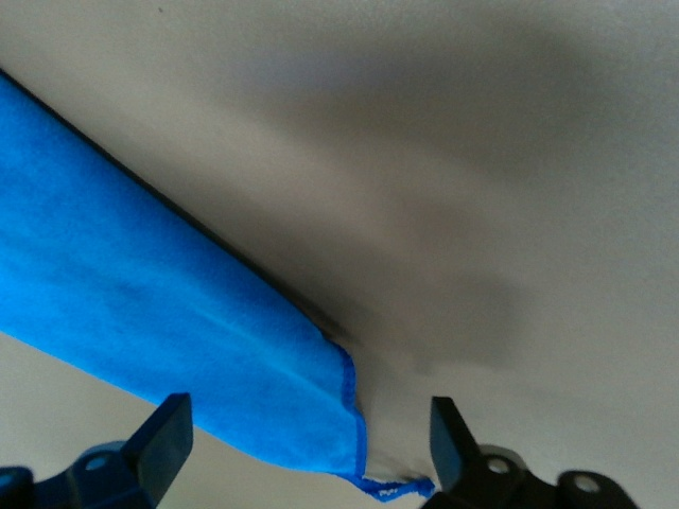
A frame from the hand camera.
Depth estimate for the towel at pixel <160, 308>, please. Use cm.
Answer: Somewhere near 18 centimetres.
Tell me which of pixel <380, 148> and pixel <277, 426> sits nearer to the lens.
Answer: The closer one is pixel <380, 148>.
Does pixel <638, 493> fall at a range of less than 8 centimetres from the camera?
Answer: no
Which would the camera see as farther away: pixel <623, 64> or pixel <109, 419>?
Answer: Pixel <109, 419>, by depth.
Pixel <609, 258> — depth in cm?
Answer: I'd say 13 centimetres.
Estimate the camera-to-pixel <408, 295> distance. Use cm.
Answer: The camera is 16 centimetres from pixel <408, 295>.
